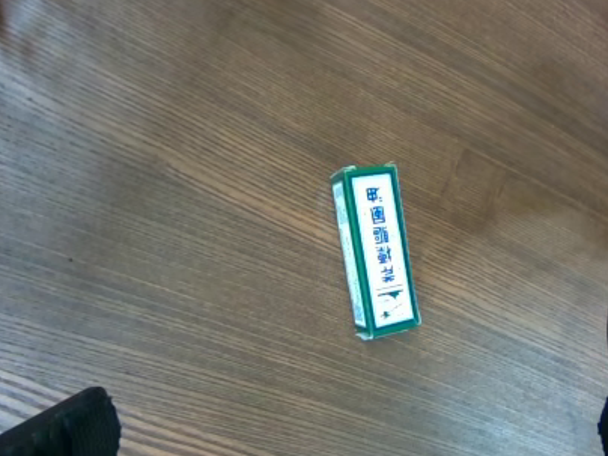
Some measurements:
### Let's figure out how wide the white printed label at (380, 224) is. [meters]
Approx. 0.02 m.

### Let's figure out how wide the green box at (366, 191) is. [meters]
Approx. 0.04 m.

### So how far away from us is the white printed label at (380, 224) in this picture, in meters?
Approx. 0.27 m.

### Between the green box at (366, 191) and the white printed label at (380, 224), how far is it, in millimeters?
Approx. 20 mm.

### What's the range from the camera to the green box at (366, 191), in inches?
Approx. 11 in.

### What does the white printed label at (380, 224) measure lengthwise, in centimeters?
Approx. 8 cm.

